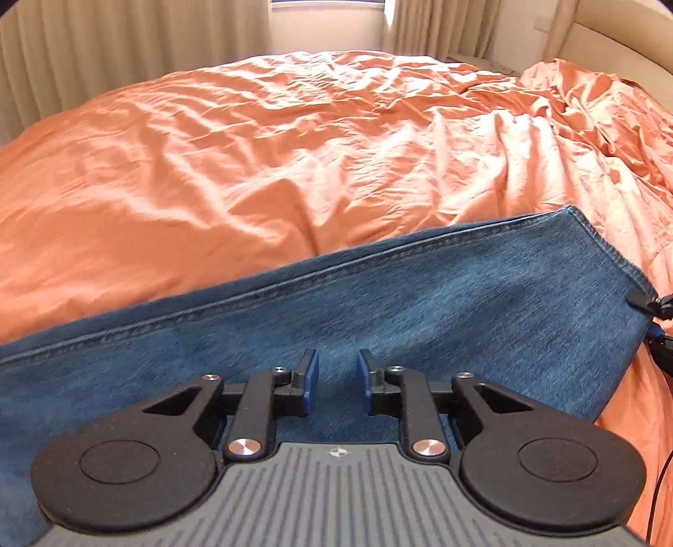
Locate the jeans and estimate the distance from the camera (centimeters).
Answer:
(420, 294), 22.1 centimeters

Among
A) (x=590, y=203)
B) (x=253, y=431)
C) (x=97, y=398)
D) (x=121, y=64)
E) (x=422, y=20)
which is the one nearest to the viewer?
(x=253, y=431)

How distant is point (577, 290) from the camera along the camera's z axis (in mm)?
222

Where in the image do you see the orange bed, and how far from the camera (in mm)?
[294,139], 370 mm

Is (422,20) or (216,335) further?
(422,20)

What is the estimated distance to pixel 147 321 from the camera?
193 mm

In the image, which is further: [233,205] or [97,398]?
[233,205]

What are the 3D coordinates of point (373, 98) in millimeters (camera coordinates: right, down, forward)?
(56, -304, 472)

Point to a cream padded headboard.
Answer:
(609, 38)

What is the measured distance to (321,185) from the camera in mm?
296

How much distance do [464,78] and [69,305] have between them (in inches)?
33.22

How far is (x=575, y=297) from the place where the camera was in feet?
0.713

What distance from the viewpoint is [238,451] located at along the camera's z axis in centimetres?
5.8

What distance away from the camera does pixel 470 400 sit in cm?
7.7

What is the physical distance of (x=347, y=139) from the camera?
0.377 meters

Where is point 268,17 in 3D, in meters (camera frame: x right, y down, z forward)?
(-0.288, -1.052, 0.920)

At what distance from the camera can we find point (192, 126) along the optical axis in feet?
1.230

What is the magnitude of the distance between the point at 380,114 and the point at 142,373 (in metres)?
0.455

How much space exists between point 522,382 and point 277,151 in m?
0.340

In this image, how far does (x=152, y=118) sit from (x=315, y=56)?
1.496 feet
